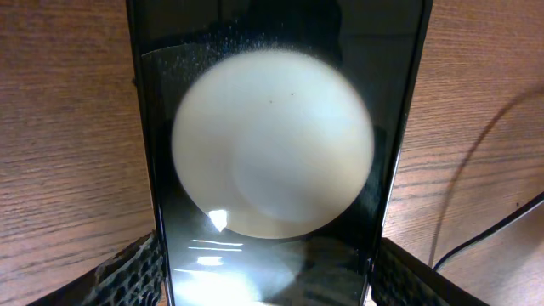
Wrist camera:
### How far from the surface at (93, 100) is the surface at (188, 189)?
I get 5.8 cm.

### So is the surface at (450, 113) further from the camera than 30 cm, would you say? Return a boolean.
false

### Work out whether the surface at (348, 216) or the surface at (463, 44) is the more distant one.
It's the surface at (463, 44).

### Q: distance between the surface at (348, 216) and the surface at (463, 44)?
Approximately 15.2 cm.

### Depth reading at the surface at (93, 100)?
The depth is 10.7 cm.

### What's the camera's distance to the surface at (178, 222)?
About 9.1 cm from the camera.

